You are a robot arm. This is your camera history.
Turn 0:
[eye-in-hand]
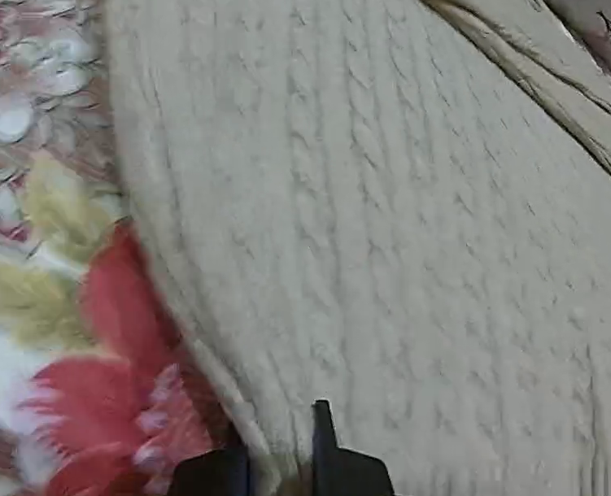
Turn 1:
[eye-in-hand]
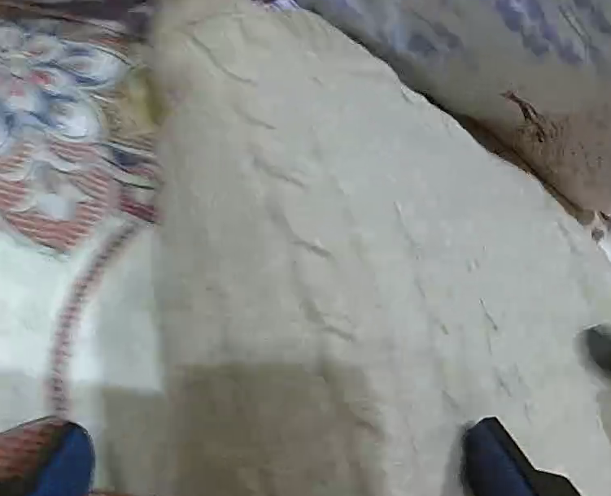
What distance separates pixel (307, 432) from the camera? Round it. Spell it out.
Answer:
Ten centimetres
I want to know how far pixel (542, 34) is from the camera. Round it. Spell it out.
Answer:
Eighteen centimetres
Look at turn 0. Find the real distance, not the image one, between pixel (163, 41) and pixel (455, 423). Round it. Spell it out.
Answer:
Fifteen centimetres
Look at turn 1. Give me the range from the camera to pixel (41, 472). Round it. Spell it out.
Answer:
Eight centimetres
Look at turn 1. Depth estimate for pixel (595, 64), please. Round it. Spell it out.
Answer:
Nineteen centimetres
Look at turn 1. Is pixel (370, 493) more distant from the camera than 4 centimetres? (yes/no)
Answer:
Yes
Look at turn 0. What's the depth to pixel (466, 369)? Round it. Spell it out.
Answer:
Fifteen centimetres
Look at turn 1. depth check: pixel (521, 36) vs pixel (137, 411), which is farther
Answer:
Pixel (521, 36)
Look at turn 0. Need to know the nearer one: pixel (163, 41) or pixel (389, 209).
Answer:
Pixel (163, 41)
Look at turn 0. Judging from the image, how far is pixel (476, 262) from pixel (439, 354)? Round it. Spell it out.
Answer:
Four centimetres
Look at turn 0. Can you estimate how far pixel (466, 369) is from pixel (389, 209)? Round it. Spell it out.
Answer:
Six centimetres
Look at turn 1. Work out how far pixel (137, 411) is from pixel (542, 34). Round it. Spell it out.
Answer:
Twenty-one centimetres
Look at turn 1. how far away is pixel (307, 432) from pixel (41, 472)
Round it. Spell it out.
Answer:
Six centimetres
